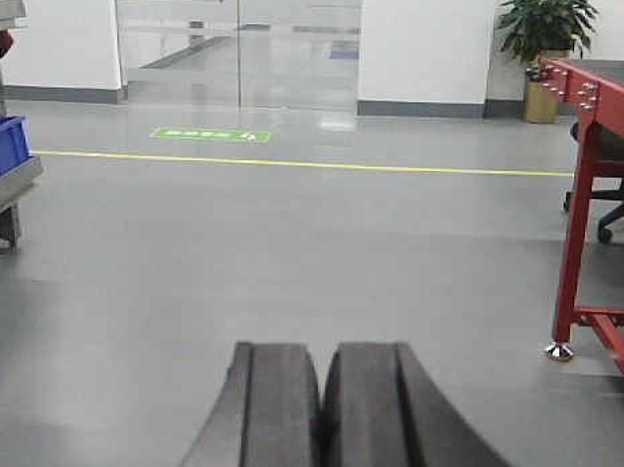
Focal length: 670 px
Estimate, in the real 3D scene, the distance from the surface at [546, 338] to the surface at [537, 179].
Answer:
approx 1.72m
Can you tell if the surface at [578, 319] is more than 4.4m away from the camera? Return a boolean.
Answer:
False
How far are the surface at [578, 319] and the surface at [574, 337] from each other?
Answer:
About 0.16m apart.
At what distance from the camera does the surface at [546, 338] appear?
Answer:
About 1.98m from the camera.
